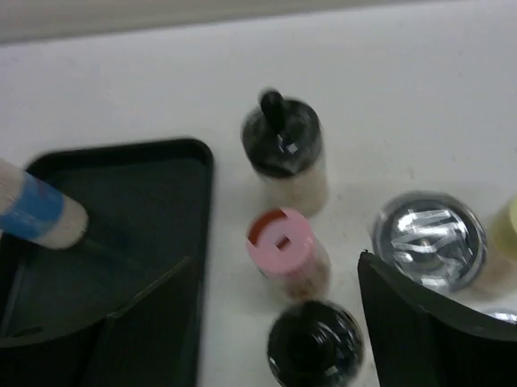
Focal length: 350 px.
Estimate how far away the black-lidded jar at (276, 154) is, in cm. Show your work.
Real size ≈ 5.9 cm
Opposite edges: (249, 158), (323, 148)
Size in the image = sqrt((323 - 249)^2 + (158 - 148)^2) = 75 px
Distance from the camera = focal length * real size / size in the image = 350 * 5.9 / 75 = 27.5 cm
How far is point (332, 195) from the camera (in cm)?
37.3
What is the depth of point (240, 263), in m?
0.361
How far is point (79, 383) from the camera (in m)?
0.068
